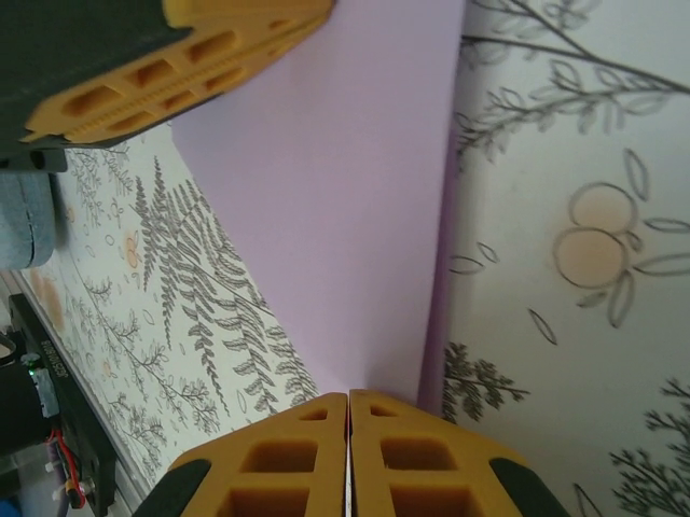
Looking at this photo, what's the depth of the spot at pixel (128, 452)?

~24.5 centimetres

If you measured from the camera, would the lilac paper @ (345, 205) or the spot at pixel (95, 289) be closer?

the lilac paper @ (345, 205)

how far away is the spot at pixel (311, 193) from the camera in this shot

~10.2 centimetres

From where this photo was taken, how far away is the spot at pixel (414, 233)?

~8.5 centimetres

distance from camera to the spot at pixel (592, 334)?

~6.7 centimetres

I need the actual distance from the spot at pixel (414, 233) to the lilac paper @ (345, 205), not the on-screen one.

~1.9 centimetres

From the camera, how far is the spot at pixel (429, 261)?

~8.4 centimetres

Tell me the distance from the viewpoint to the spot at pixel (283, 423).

~7.5 centimetres

